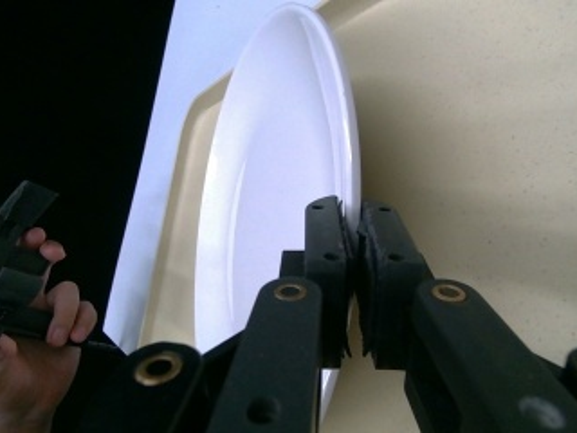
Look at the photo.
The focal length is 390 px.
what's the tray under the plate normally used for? it's normally used for carrying food and dishes.
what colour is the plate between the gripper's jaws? the plate is white.
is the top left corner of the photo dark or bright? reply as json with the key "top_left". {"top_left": "dark"}
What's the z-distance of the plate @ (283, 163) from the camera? 20.6 centimeters
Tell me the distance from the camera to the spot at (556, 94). 10.5 centimeters
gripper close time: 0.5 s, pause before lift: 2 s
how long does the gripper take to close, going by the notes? 0.5 s
